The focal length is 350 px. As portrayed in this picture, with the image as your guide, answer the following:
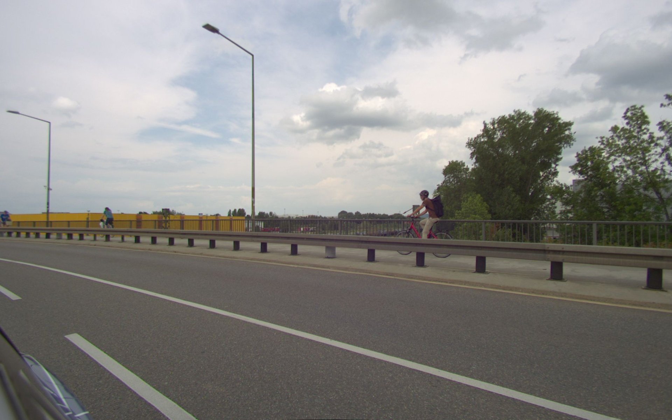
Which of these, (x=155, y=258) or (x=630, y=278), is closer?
(x=630, y=278)

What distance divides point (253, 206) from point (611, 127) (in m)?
33.2

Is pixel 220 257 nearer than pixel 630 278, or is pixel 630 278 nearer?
pixel 630 278

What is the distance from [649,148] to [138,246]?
3466 cm

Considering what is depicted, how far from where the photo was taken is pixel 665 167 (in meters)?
28.3

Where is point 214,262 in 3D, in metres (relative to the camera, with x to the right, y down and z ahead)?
(-3.32, 1.49, 10.01)

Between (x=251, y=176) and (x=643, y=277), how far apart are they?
13587 mm

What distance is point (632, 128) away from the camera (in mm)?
29639

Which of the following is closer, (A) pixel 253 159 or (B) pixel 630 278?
(B) pixel 630 278

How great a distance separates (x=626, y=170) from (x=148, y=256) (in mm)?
33084

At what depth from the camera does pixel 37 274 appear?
28.6 ft

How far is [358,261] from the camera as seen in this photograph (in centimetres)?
889

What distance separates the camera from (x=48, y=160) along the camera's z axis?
88.0 ft

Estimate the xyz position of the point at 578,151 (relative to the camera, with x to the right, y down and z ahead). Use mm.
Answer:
(24120, -5442, 34006)

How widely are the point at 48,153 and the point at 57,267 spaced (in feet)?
74.4

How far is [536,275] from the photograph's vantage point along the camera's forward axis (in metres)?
6.70

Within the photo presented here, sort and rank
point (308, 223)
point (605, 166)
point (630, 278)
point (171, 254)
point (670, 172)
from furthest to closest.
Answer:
point (605, 166), point (670, 172), point (308, 223), point (171, 254), point (630, 278)

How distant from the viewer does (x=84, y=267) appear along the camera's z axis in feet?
31.3

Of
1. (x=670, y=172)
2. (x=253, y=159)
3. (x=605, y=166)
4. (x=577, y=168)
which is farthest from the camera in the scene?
(x=577, y=168)

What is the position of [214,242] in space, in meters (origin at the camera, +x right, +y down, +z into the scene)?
(-4.24, 1.18, 12.74)

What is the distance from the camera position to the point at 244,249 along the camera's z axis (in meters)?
12.2

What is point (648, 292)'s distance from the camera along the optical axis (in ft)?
17.4

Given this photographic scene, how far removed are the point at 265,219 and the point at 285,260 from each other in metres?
5.43
